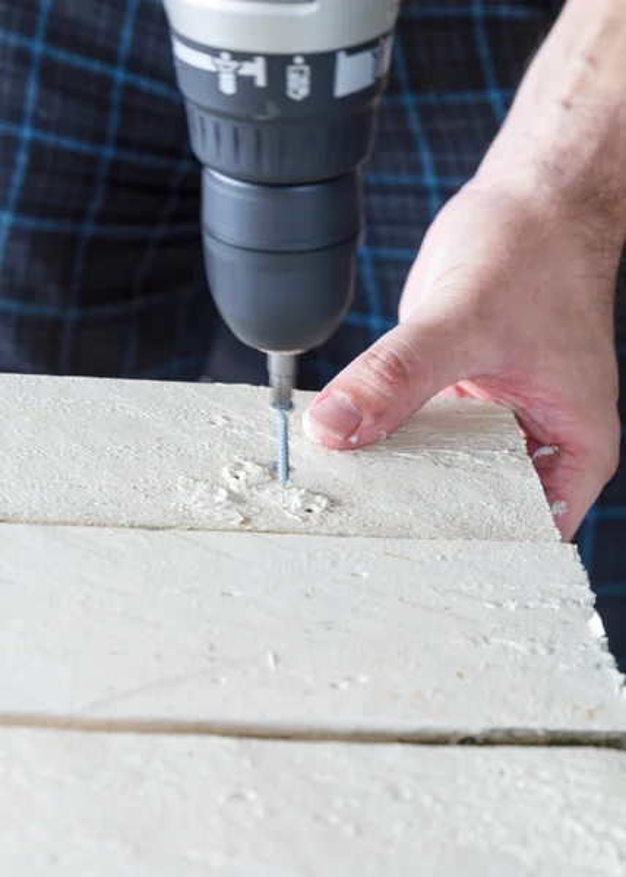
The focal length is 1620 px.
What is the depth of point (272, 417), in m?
0.473
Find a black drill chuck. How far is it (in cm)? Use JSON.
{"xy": [281, 181], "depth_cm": 43.6}
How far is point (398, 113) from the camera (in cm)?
64.1
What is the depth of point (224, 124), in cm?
43.2
